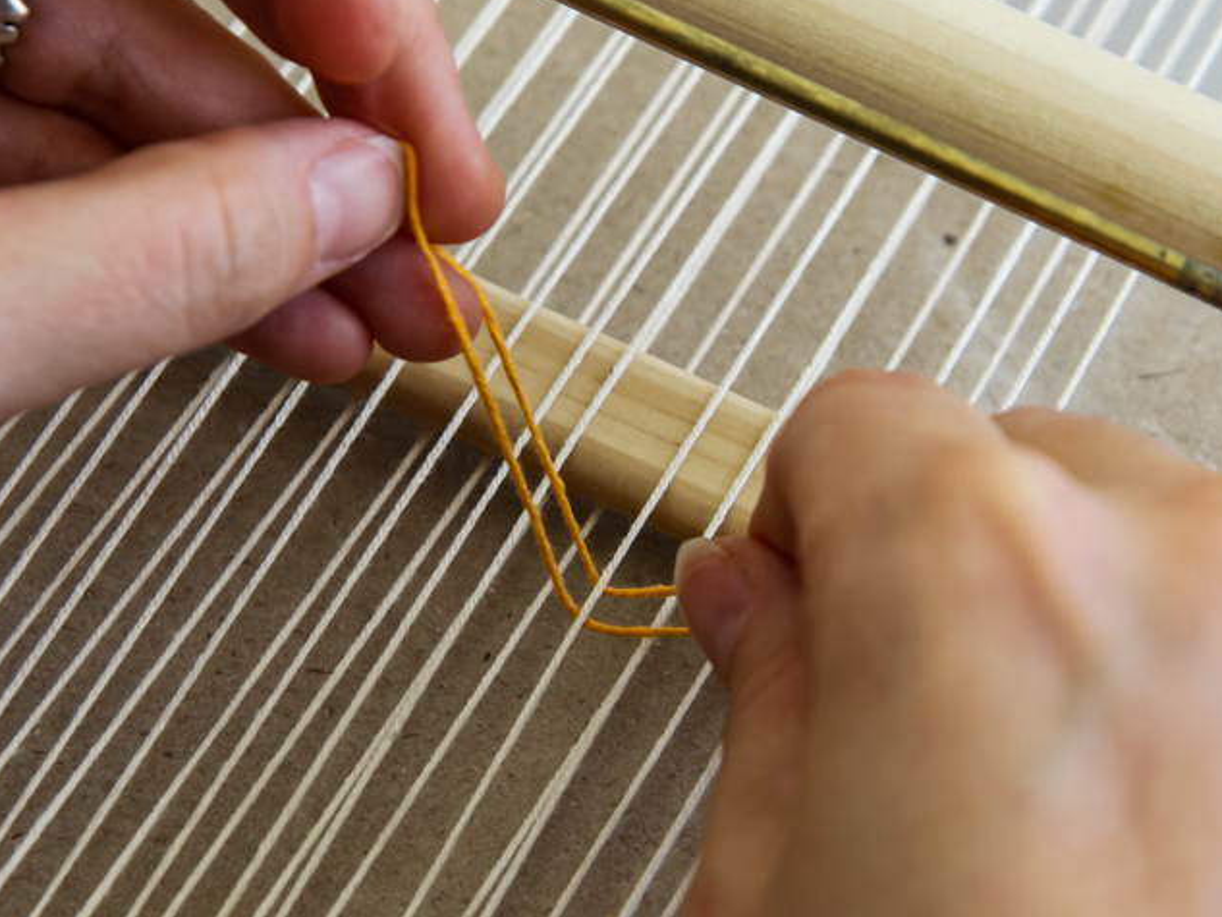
the wooden dowel at pixel (612, 429) depth (from camera)	229 mm
the loop of orange yarn z distance from camera	198 mm
